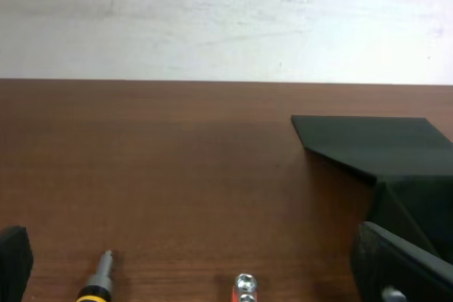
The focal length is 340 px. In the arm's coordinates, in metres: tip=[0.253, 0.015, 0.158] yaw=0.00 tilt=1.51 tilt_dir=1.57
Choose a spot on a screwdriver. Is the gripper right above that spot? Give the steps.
Screwdriver: at (98, 294)
Going straight down, the gripper lands: below the picture
Offset right in the picture ≈ -0.064 m
Offset up in the picture ≈ 0.082 m
Picture right, in the arm's axes = (cos(yaw), sin(yaw)) = (cos(0.00), sin(0.00)) = (1.000, 0.000)
Picture up, in the arm's axes = (-sin(yaw), cos(yaw)) = (0.000, 1.000)
Move = offset right × picture right + offset up × picture up = -0.064 × (1.000, 0.000) + 0.082 × (0.000, 1.000) = (-0.064, 0.082) m
Goal = tip + move = (0.253, 0.015) + (-0.064, 0.082) = (0.189, 0.097) m
Distance to move = √((-0.064)² + 0.082²) = 0.104 m
Lined up (within 0.02 m)? 0.104 ≥ 0.02, so no
